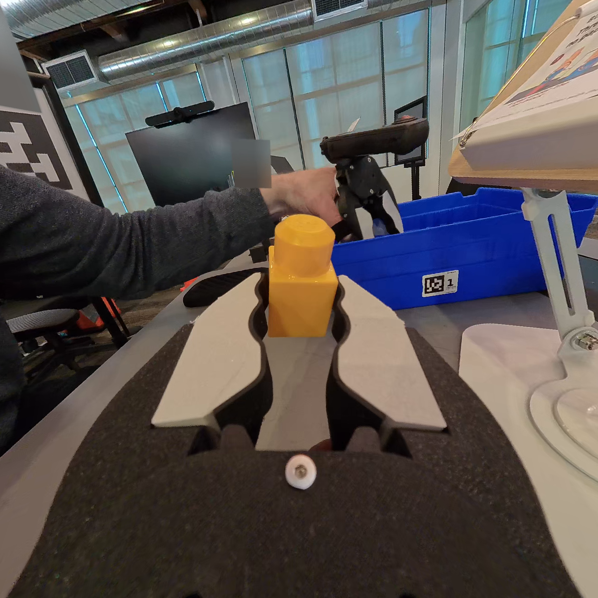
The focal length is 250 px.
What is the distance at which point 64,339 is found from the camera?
206.7 centimetres

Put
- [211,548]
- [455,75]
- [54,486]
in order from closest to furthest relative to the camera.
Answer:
[211,548]
[54,486]
[455,75]

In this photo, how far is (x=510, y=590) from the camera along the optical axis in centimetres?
3.7

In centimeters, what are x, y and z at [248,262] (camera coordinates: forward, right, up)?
(82.4, -16.5, 11.9)

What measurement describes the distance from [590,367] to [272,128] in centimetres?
531.9

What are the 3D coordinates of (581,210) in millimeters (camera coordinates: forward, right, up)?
(270, 304, 96)

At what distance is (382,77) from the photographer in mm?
4069

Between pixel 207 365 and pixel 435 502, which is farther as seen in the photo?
pixel 207 365

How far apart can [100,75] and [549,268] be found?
17.959 ft

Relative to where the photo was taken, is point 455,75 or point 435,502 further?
point 455,75

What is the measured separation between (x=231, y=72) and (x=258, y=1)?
2.936 ft

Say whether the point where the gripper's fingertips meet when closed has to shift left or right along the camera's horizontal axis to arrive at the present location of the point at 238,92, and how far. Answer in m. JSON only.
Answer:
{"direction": "left", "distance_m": 1.000}

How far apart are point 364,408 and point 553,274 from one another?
20.4 cm

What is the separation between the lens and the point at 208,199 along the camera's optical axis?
382mm

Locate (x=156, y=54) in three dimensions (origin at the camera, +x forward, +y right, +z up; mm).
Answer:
(3459, -1960, 3368)

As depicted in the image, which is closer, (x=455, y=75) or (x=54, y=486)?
(x=54, y=486)

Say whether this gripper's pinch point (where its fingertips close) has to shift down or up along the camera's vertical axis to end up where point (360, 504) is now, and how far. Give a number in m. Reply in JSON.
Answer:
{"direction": "down", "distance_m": 0.047}

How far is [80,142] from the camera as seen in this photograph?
444.6 centimetres

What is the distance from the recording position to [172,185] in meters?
3.570

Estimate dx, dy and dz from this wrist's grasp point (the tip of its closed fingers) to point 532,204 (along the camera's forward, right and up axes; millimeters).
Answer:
(14, 146, 49)

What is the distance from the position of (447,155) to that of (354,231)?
208.16 inches

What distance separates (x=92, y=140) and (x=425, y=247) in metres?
6.270

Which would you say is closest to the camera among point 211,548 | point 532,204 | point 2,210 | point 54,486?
point 211,548

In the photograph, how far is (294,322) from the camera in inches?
4.99

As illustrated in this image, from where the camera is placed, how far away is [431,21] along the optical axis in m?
3.628

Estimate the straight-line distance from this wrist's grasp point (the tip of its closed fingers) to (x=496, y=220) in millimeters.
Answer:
244

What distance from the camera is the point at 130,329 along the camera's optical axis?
2241 millimetres
